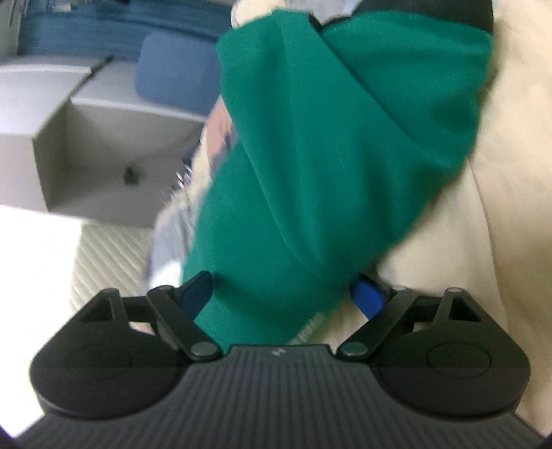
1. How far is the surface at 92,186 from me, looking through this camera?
The depth is 1.18 m.
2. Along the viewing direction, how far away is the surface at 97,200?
Estimated at 1.15 m.
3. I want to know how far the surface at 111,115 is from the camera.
I'd say 1.15 m.
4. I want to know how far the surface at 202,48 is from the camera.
Somewhere near 1.08 m.
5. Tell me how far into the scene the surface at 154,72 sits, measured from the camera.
It's 1.11 m away.
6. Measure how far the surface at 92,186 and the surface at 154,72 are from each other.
Roughly 0.73 m in a straight line.
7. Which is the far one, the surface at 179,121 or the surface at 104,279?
The surface at 179,121, by depth.
